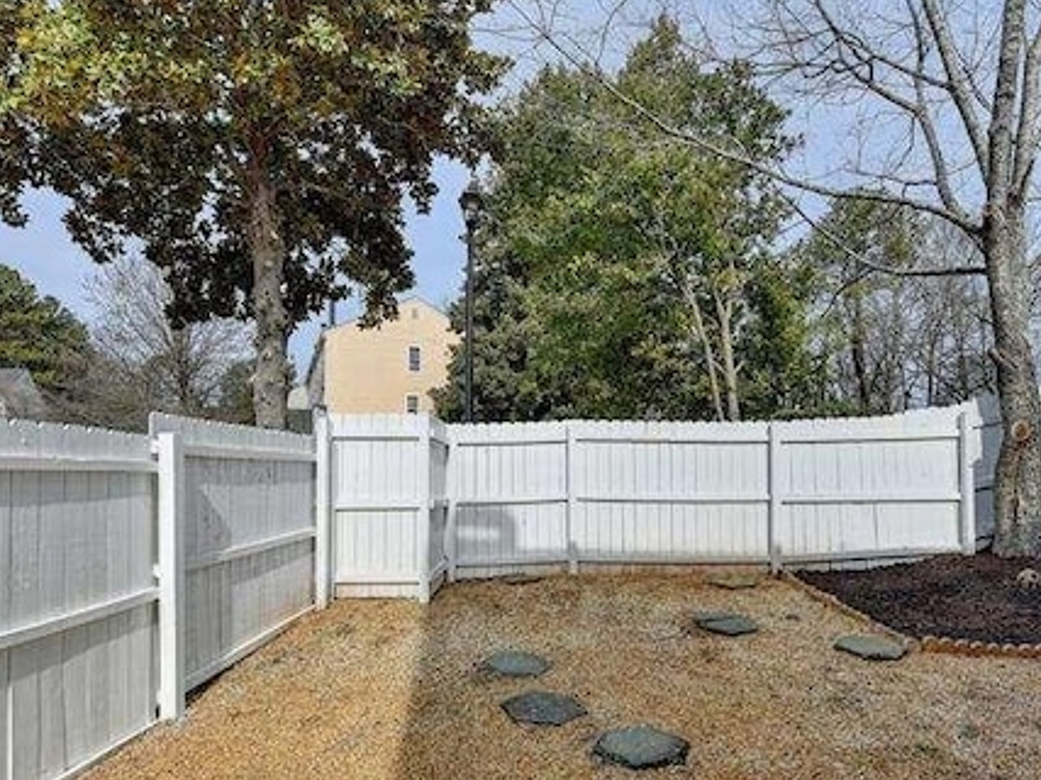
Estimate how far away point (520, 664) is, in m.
4.457
